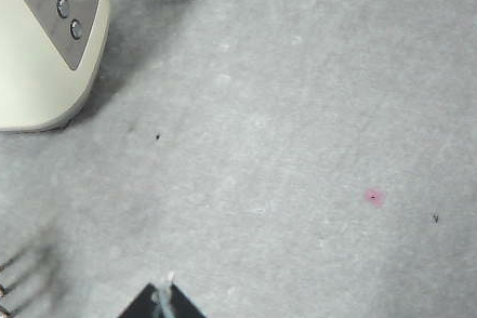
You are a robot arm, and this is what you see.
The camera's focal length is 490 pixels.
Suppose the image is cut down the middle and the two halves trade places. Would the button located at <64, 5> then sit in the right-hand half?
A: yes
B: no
A

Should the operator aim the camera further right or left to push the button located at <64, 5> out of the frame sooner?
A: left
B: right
B

